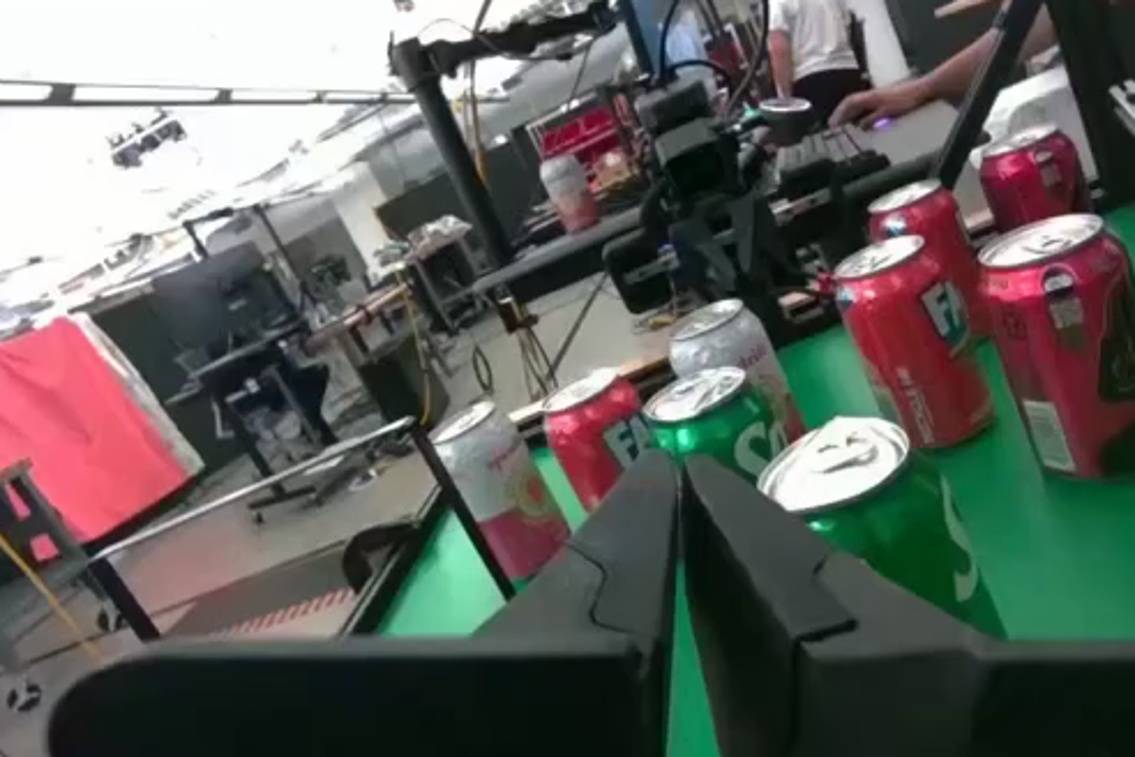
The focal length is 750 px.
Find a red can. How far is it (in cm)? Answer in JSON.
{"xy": [1076, 347], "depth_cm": 33.7}
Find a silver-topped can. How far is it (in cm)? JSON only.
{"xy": [850, 481], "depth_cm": 23.5}
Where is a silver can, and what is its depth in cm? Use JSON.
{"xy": [718, 338], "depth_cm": 47.3}
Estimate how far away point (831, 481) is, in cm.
23.9
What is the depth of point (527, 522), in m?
0.526
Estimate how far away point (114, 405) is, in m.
4.999
